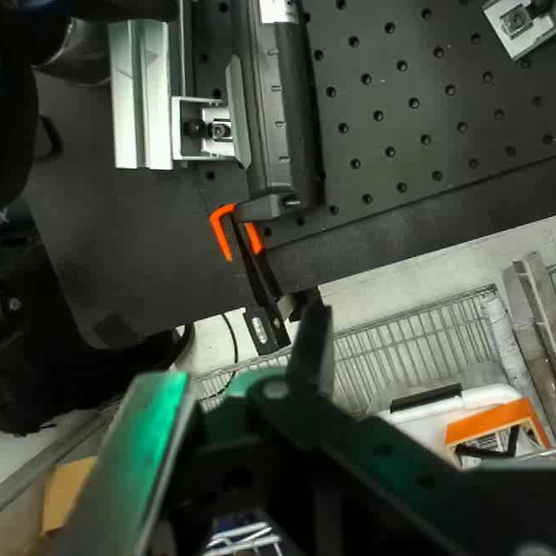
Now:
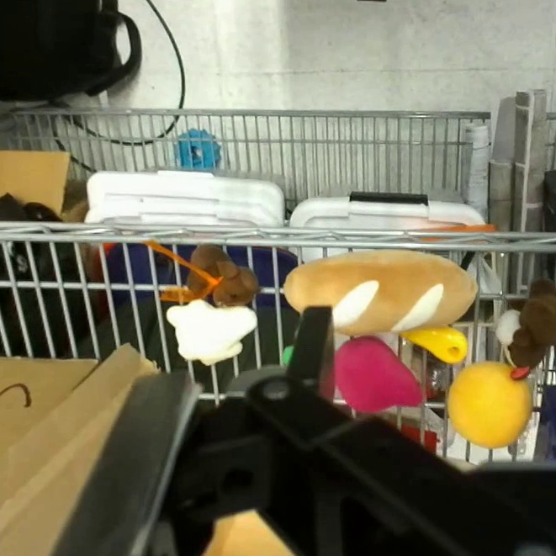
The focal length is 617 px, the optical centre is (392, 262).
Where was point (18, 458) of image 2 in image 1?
out of view
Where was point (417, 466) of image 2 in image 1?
on the gripper
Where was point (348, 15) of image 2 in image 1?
hidden
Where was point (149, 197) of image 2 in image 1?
hidden
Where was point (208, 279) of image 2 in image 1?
out of view
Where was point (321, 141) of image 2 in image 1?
[357, 355]
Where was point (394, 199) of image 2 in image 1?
[430, 399]
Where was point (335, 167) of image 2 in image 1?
[378, 372]
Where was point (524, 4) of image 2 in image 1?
hidden
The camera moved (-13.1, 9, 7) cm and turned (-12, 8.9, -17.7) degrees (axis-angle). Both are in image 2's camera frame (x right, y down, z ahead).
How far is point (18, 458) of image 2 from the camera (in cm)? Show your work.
Match in image 1: out of view, so can't triangulate
Estimated depth ≈ 39.6 cm
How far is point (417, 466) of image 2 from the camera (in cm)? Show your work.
Match in image 1: it moves with the camera, so can't triangulate
Estimated depth ≈ 8.8 cm
